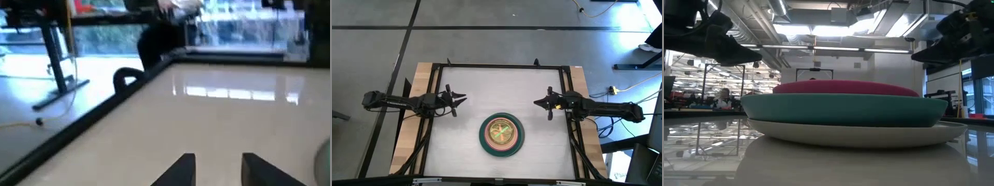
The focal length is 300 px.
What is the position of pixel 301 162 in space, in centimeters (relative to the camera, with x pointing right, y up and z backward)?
(17.3, -8.8, -36.5)

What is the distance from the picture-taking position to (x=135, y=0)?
2.375 metres

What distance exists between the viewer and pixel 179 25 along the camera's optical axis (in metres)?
2.305

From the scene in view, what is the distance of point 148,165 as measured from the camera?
399 millimetres

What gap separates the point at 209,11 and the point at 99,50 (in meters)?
1.439

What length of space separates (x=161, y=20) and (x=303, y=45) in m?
1.421

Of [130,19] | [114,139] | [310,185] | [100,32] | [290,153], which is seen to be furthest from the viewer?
[100,32]

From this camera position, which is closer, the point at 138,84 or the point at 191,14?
the point at 138,84

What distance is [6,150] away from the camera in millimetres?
2208

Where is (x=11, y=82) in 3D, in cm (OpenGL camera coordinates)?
(-173.4, 11.0, -357.7)

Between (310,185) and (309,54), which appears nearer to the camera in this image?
(310,185)

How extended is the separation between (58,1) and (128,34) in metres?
1.388

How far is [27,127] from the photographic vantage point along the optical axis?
2.500m

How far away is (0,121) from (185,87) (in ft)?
8.109

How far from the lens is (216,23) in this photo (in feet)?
10.944

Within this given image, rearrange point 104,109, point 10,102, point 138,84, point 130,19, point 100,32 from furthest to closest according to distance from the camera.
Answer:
1. point 100,32
2. point 10,102
3. point 130,19
4. point 138,84
5. point 104,109

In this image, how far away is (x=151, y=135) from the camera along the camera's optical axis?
47.6 cm

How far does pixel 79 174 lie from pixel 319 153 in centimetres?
31.5

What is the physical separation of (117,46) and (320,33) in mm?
3242

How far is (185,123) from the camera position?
495 millimetres

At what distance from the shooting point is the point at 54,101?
2.935 metres

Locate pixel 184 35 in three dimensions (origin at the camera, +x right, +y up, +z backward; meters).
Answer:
(0.151, 0.433, -2.342)

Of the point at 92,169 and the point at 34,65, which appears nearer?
the point at 92,169
